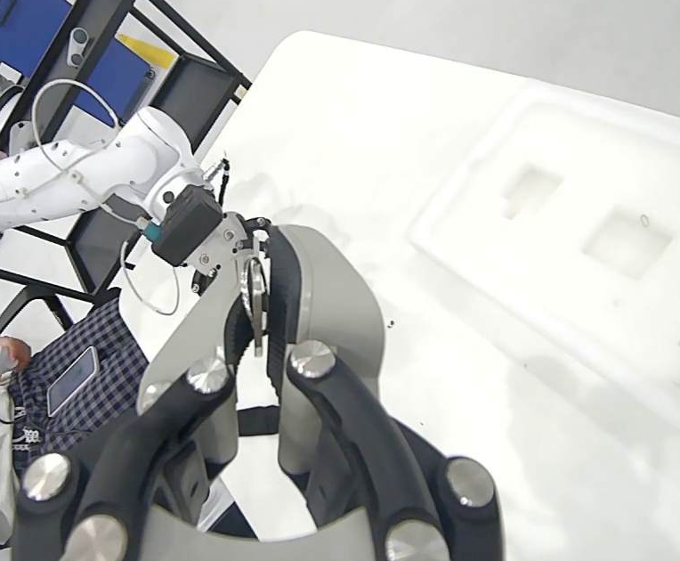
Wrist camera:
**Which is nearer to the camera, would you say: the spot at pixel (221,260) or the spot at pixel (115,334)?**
The spot at pixel (221,260).

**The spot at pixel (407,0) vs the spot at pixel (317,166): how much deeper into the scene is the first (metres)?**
~0.915 m.

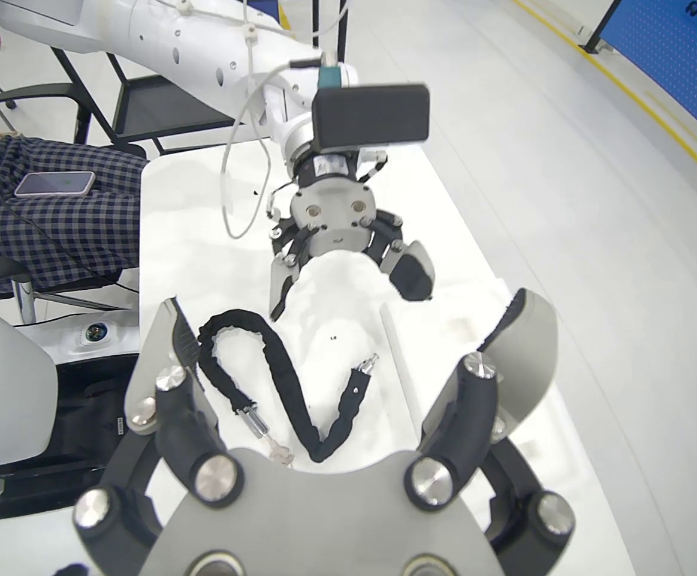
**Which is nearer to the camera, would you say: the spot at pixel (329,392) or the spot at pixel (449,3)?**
The spot at pixel (329,392).

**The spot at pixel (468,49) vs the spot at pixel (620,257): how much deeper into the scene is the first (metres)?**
~0.814 m.

